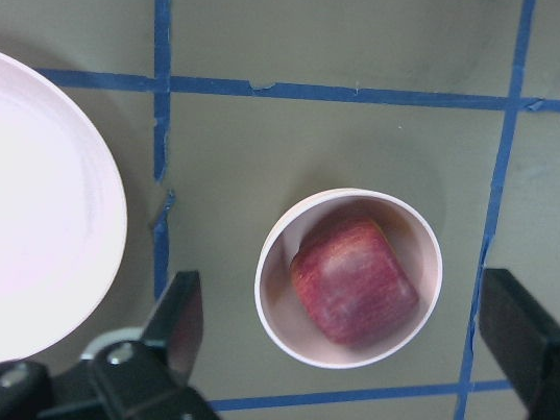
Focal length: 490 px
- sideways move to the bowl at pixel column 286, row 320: 2.6 centimetres to the left
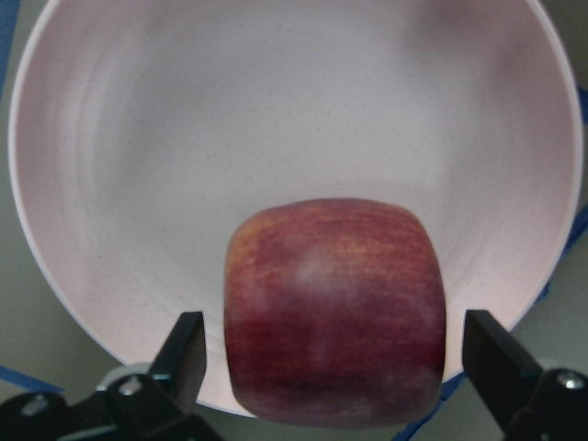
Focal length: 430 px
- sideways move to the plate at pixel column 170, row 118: 6.1 centimetres to the left
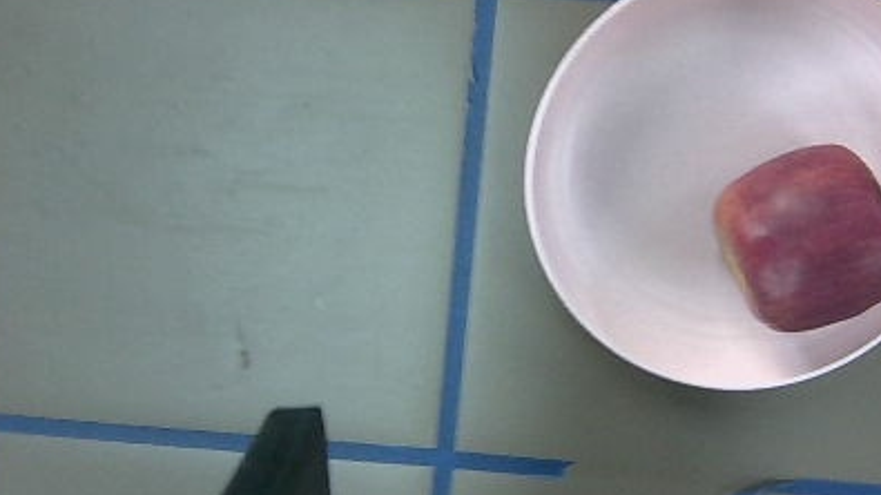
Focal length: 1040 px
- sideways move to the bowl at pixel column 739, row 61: 5.2 centimetres to the right
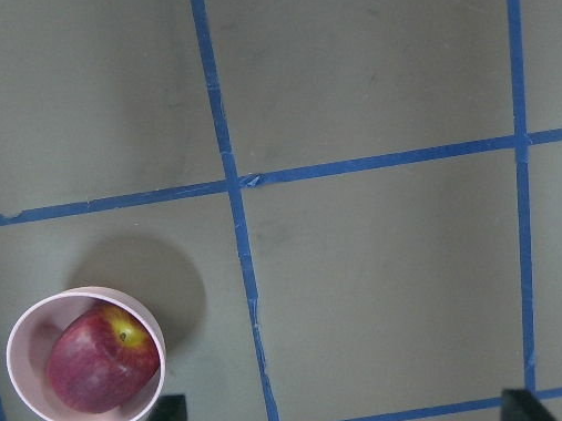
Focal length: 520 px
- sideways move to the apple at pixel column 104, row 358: 15.7 centimetres to the left
